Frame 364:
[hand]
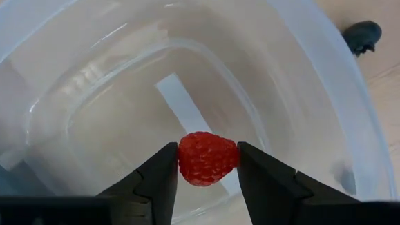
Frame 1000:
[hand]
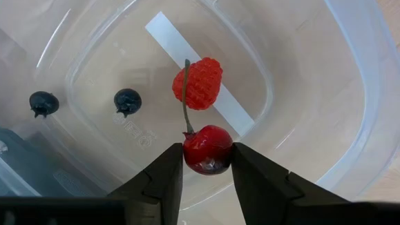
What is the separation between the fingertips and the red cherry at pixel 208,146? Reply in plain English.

Distance from the fingertips to the red cherry at pixel 208,146: 1.5 centimetres.

